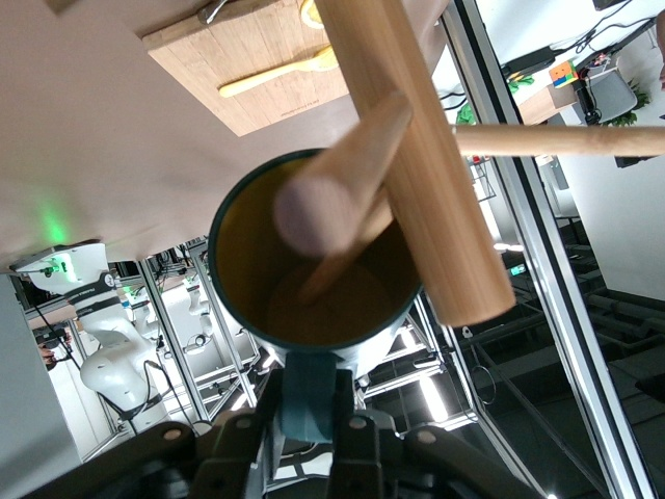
The distance separating the point at (336, 270) and the peg at pixel (342, 198) is roughly 10.0cm.
By my estimate, the point at (330, 363) is 12.9cm from the camera.
Between the point at (239, 177) and the peg at pixel (342, 198), the object deeper in the scene is the point at (239, 177).
The scene depth at the point at (379, 137) is 10.6cm.
The depth of the point at (464, 263) is 11.3cm.
With the point at (358, 16) set to zero depth, the point at (336, 270) sits at 8.3cm.
